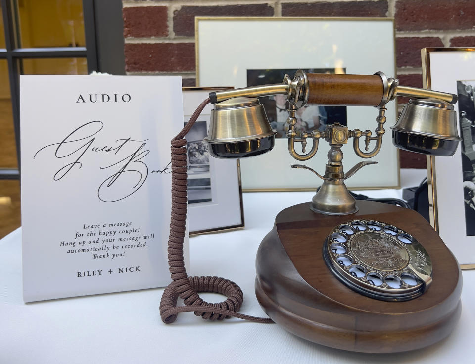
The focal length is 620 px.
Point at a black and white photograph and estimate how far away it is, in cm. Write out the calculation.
Pixel: (281, 105)
Edges: (247, 79), (345, 125)
Apparent span = sqrt((345 - 247)**2 + (125 - 79)**2) = 108 px
Physical span ~ 18.2 cm
Depth = focal length * physical span / apparent span = 620 * 18.2 / 108 = 104.5 cm
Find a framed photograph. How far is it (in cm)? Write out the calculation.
Pixel: (308, 54)
Edges: (197, 17), (399, 176)
Apparent span = sqrt((399 - 197)**2 + (176 - 17)**2) = 257 px
Physical span ~ 43.1 cm
Depth = focal length * physical span / apparent span = 620 * 43.1 / 257 = 104.0 cm
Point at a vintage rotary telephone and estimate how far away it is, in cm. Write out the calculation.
Pixel: (333, 231)
Edges: (264, 85), (398, 350)
Apparent span = sqrt((398 - 264)**2 + (350 - 85)**2) = 297 px
Physical span ~ 30.6 cm
Depth = focal length * physical span / apparent span = 620 * 30.6 / 297 = 63.9 cm
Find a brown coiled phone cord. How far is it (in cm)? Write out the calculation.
Pixel: (175, 253)
Edges: (173, 138), (205, 318)
Apparent span = sqrt((205 - 173)**2 + (318 - 138)**2) = 183 px
Physical span ~ 19.6 cm
Depth = focal length * physical span / apparent span = 620 * 19.6 / 183 = 66.4 cm
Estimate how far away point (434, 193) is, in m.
0.760
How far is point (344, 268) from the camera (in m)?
0.594
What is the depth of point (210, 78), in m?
1.045
